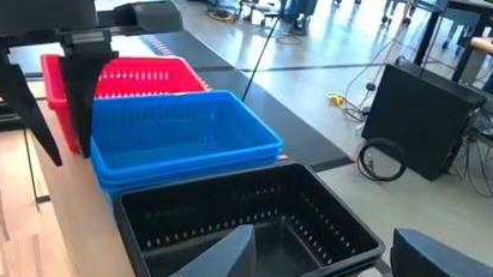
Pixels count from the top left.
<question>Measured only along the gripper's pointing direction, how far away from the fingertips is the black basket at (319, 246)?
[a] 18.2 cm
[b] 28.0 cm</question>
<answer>[a]</answer>
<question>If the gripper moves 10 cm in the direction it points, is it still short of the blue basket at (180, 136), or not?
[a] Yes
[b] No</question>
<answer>[a]</answer>
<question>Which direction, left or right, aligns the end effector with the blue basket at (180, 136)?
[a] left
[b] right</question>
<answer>[a]</answer>
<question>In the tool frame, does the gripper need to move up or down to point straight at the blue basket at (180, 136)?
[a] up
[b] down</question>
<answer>[b]</answer>
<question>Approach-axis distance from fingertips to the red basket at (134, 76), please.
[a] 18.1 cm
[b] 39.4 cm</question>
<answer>[b]</answer>
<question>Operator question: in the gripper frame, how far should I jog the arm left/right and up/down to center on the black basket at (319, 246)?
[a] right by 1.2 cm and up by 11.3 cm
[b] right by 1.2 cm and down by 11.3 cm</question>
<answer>[b]</answer>
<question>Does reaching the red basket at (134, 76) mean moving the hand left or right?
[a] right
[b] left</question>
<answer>[b]</answer>
